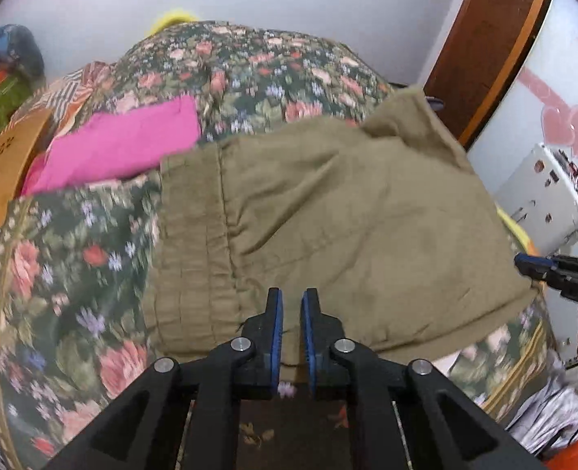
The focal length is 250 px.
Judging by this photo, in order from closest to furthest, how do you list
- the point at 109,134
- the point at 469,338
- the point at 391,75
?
the point at 469,338 < the point at 109,134 < the point at 391,75

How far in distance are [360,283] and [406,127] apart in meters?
0.240

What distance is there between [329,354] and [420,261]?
0.094m

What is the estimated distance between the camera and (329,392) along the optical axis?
0.063 metres

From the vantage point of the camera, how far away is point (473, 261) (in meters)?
0.133

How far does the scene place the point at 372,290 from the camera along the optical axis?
127 mm

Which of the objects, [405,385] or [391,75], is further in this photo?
[391,75]

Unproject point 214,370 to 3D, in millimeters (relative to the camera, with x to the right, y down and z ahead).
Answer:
(-22, 39, 63)

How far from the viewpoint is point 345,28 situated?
127.2cm

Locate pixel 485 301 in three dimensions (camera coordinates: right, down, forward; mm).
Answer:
(124, 43, 118)

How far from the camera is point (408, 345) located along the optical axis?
0.113m

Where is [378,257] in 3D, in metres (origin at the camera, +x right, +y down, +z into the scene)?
(0.052, 0.013, 0.139)

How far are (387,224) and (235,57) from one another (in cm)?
51.8

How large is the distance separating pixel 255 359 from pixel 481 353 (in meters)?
0.136

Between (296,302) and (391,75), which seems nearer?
(296,302)

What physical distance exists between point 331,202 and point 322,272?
0.050 metres

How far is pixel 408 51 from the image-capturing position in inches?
60.32

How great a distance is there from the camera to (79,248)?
6.46 inches

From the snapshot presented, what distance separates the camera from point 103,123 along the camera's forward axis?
0.275m

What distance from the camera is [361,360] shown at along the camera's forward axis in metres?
0.067

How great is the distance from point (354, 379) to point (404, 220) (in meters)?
0.120

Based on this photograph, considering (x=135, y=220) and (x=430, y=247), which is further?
(x=135, y=220)

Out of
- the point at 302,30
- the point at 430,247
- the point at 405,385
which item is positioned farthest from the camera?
the point at 302,30
